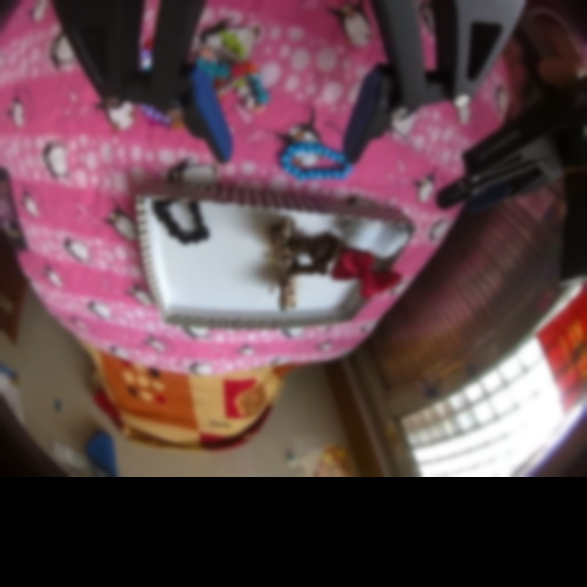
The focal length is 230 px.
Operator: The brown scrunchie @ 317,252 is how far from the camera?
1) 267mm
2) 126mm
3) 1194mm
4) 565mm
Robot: 1) 267mm
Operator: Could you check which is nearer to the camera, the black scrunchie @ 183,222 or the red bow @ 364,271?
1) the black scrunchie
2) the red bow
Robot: 1) the black scrunchie
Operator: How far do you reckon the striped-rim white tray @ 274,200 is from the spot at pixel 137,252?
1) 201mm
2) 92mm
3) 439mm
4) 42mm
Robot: 1) 201mm
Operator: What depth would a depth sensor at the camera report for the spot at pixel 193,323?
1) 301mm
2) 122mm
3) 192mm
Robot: 1) 301mm
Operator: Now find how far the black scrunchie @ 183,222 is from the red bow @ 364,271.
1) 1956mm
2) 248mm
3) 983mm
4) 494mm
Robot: 2) 248mm
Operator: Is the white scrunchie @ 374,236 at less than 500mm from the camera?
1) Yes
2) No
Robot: 1) Yes
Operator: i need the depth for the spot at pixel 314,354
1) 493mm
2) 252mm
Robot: 1) 493mm
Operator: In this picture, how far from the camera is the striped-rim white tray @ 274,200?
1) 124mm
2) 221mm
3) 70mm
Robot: 2) 221mm
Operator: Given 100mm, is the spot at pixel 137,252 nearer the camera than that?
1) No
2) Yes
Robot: 1) No
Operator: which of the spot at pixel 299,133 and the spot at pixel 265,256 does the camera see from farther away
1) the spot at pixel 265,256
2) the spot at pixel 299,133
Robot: 1) the spot at pixel 265,256
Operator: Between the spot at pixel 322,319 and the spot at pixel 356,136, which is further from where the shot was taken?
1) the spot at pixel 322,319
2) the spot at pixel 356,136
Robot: 1) the spot at pixel 322,319
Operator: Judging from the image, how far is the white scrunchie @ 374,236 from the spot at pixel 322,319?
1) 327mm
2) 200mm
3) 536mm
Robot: 2) 200mm
